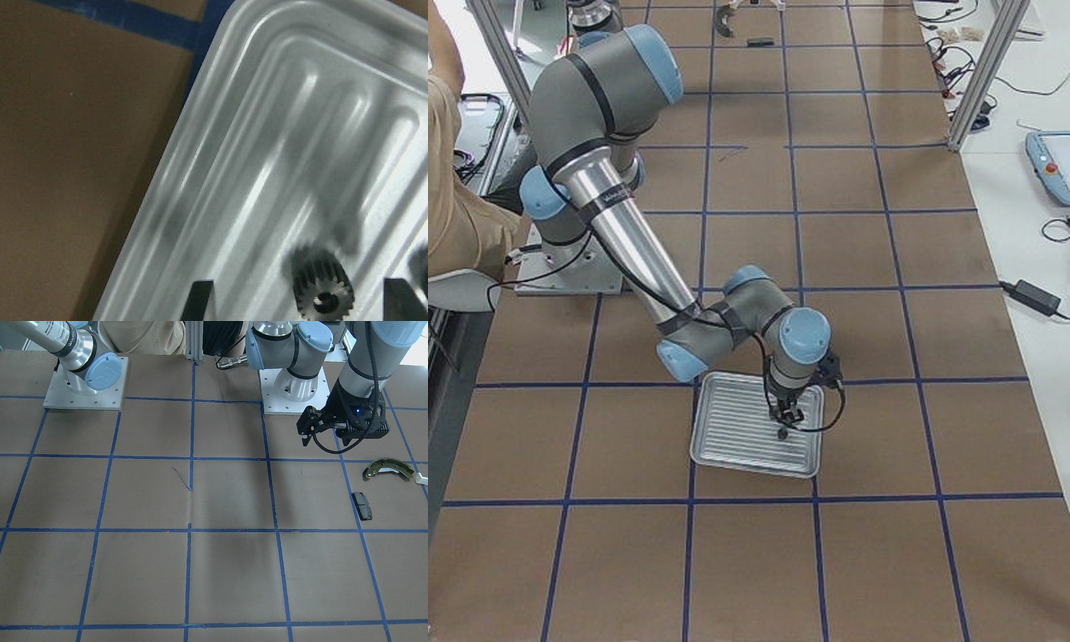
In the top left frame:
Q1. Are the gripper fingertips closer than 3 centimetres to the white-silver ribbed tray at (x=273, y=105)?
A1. No

